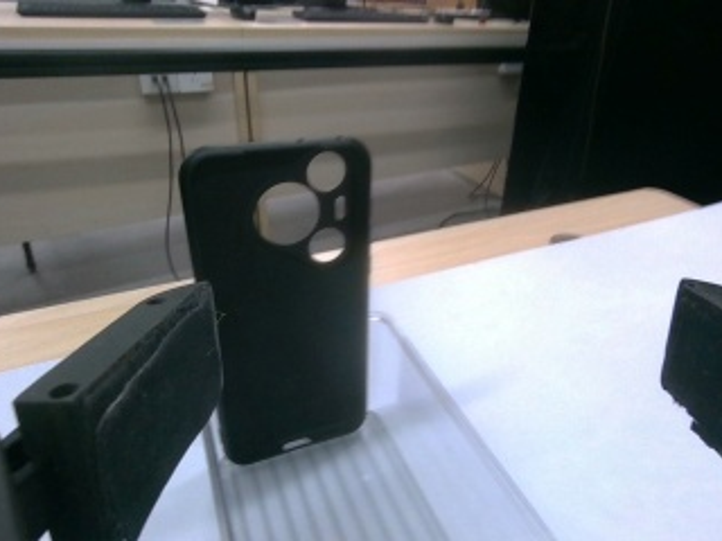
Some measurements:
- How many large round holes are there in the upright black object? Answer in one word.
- Three
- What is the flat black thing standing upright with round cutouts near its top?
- A phone case
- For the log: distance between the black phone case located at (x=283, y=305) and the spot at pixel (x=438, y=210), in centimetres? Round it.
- The distance is about 197 centimeters.
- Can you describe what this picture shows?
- A black phone case stands upright on a clear ridged plastic holder on a white-covered table, between the dark jaws of a gripper, with desks and cables in the background.
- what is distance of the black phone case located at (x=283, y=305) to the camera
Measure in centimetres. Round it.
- Approximately 23 centimeters.
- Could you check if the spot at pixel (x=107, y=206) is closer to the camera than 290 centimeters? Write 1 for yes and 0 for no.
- 1
